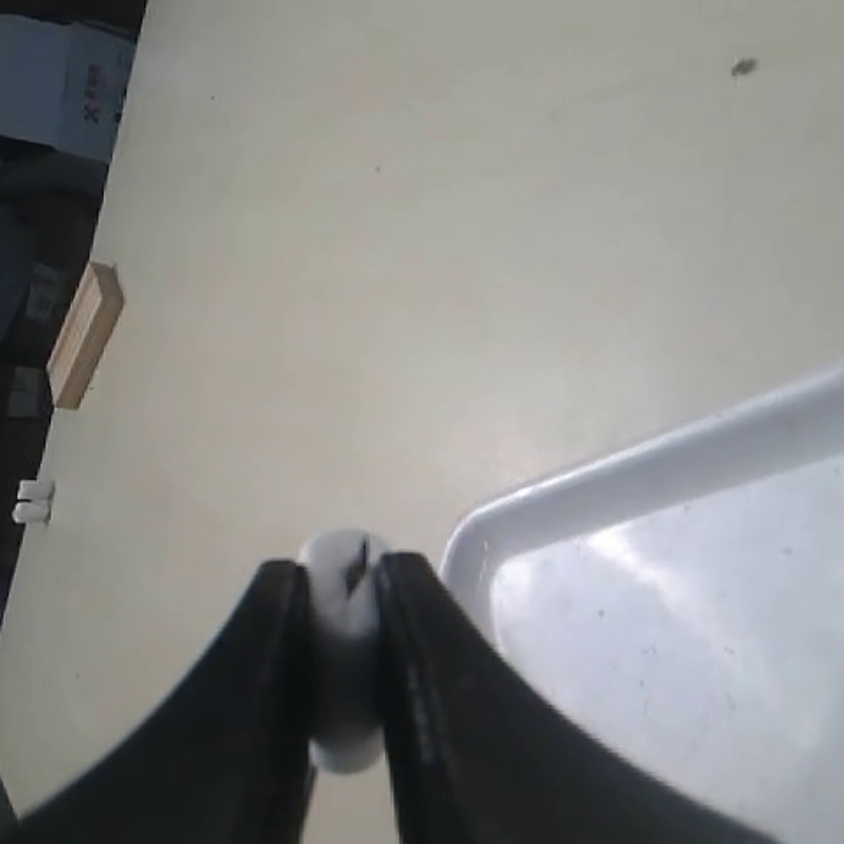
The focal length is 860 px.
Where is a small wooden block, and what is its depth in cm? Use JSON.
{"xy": [94, 315], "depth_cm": 68.9}
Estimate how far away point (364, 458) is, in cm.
38.0
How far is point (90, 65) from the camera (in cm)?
150.2
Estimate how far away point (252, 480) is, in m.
0.461
